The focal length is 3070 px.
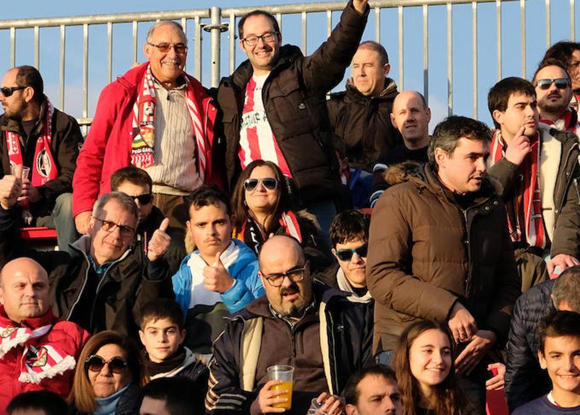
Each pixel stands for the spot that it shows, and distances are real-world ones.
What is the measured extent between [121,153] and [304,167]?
1356 millimetres

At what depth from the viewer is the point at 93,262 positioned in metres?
17.3

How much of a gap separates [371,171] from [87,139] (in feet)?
7.49

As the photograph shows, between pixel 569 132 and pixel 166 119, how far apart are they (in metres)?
2.92

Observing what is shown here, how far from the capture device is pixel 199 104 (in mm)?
20344

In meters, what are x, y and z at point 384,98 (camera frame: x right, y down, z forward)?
(0.68, -0.78, 21.90)

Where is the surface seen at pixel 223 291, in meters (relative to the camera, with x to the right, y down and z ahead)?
(-0.36, 0.46, 16.65)

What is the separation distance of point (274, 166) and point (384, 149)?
11.0ft

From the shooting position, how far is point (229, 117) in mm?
20312

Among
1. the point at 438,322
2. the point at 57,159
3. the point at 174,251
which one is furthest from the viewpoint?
the point at 57,159

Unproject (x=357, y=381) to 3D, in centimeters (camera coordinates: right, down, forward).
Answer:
(30, 78, 1366)

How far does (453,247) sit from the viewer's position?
1481cm

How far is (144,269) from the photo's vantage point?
1677cm

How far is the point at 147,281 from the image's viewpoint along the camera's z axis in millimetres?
16570

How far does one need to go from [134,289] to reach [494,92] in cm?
306

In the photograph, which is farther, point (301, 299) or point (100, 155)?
point (100, 155)

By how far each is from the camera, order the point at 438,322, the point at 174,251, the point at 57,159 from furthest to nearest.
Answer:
the point at 57,159, the point at 174,251, the point at 438,322

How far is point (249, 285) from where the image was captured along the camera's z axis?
16.8 metres

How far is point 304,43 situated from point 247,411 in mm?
11041

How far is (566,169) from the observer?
18.4m

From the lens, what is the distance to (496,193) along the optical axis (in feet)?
50.6

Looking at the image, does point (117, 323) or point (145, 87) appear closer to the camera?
point (117, 323)
